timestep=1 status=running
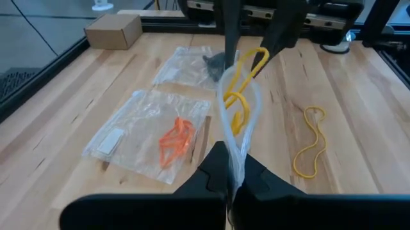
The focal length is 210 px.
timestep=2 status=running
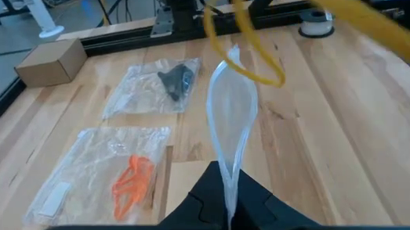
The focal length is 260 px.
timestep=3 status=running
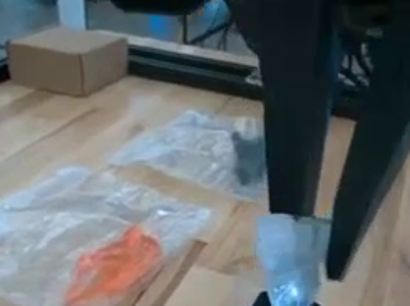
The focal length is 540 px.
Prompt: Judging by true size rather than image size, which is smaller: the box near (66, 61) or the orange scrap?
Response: the orange scrap

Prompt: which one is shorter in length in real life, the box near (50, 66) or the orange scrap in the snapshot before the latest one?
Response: the orange scrap

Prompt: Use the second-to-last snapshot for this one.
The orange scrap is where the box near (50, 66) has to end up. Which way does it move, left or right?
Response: right

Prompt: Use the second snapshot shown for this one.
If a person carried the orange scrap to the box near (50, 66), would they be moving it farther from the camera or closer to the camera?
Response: farther

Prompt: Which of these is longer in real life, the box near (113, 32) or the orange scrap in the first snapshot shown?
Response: the box

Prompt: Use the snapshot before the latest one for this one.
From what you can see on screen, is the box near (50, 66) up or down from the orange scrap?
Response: up

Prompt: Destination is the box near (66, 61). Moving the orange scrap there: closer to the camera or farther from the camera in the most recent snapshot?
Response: farther

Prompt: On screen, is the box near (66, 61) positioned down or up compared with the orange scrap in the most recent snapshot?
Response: up

